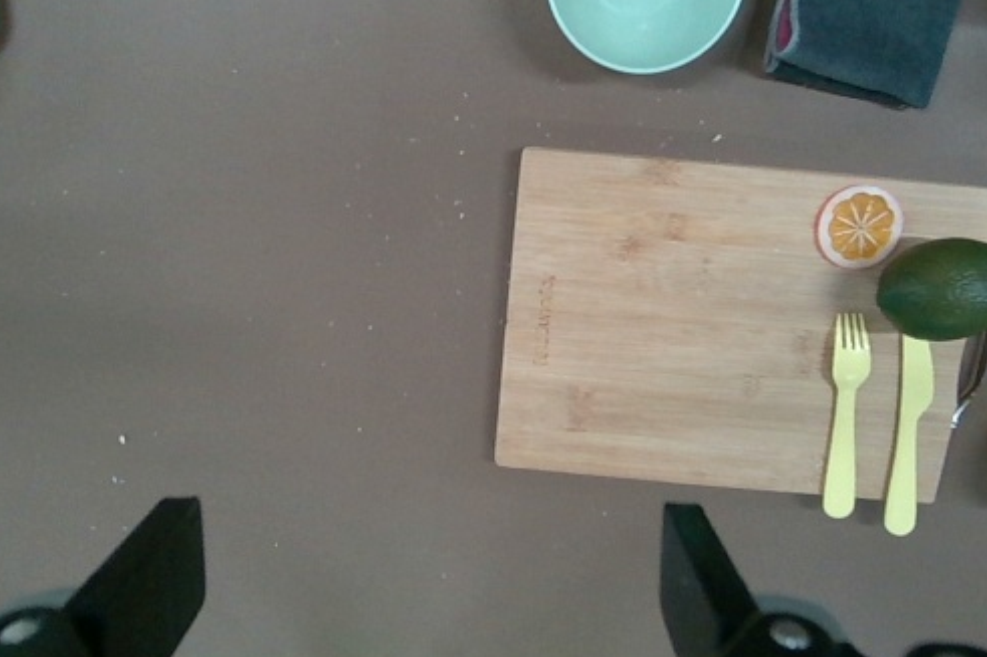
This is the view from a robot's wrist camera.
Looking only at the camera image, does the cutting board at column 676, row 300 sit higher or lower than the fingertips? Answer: higher
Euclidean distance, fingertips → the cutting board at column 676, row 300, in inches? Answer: roughly 15.9 in
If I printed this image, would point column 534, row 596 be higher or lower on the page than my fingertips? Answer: lower
